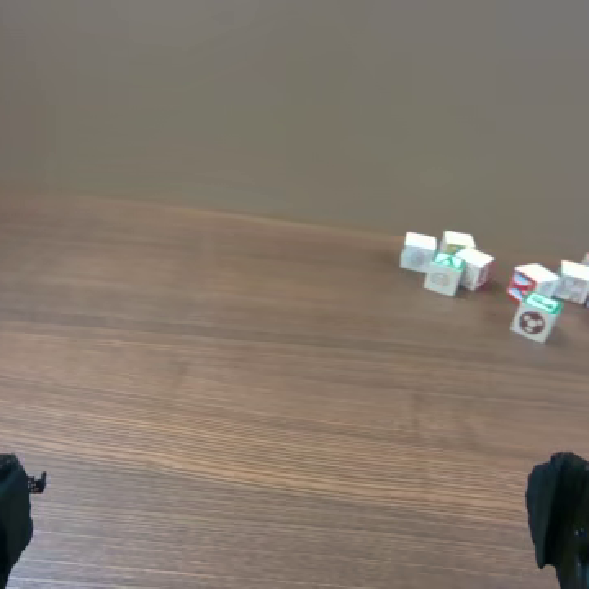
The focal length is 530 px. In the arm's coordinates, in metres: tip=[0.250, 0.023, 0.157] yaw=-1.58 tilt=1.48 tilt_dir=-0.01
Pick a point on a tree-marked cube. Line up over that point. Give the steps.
Tree-marked cube: pixel (447, 264)
Spot straight below the gripper: below the image
Error right in the image ≈ 0.167 m
Error up in the image ≈ 0.388 m
Image right, in the arm's axes = (cos(yaw), sin(yaw)) = (cos(-1.58), sin(-1.58)) = (-0.009, -1.000)
Image up, in the arm's axes = (-sin(yaw), cos(yaw)) = (1.000, -0.009)
Move = error right × image right + error up × image up = 0.167 × (-0.009, -1.000) + 0.388 × (1.000, -0.009) = (0.386, -0.170) m
Target = tip + move = (0.250, 0.023) + (0.386, -0.170) = (0.636, -0.147) m
Length of the move = √(0.386² + (-0.170)²) = 0.422 m
Already lined up (within 0.02 m)? 0.422 ≥ 0.02, so no
